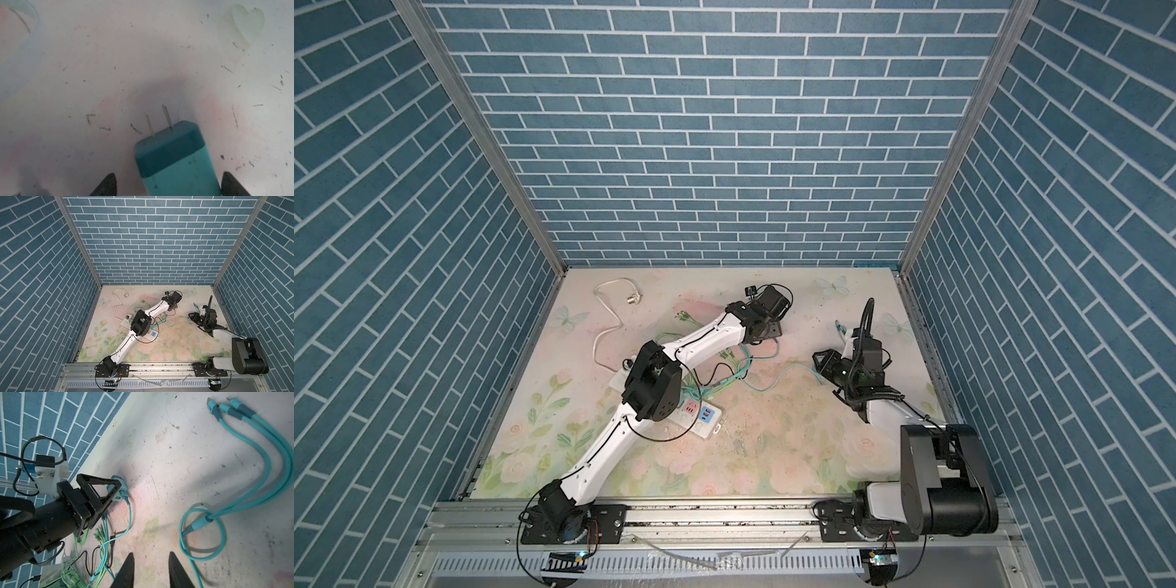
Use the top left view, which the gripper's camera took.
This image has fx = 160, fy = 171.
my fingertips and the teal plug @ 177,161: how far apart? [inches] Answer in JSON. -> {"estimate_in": 0.7}
